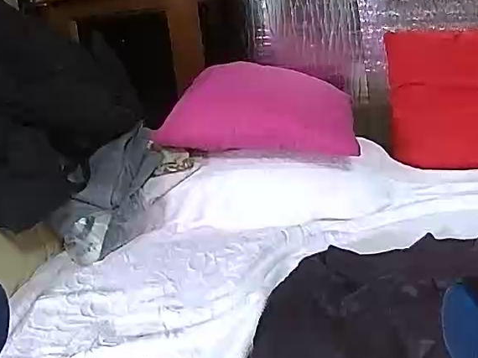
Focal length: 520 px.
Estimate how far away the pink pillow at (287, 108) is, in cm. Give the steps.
Real span ≈ 36.9 cm
Edges: (176, 104), (352, 111)
Span in pixels = sqrt((352 - 176)^2 + (111 - 104)^2) = 176 px
Depth = focal length * real span / span in pixels = 520 * 36.9 / 176 = 109.0 cm
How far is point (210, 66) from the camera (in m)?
1.213
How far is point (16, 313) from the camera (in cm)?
74.2
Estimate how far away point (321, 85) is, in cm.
113.6
